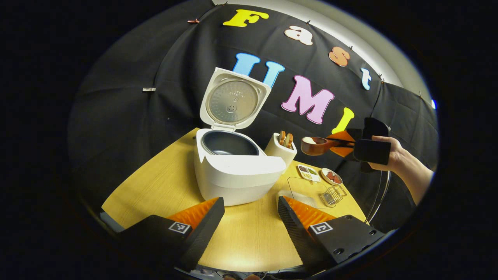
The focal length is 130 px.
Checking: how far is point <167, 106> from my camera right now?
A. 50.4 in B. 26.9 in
B
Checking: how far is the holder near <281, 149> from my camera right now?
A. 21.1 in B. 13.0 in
A
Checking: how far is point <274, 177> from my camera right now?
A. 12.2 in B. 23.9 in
A
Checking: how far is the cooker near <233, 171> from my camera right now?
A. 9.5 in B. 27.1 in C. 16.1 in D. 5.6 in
A
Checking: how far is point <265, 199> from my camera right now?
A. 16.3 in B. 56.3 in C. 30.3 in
A
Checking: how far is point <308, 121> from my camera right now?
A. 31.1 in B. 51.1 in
A
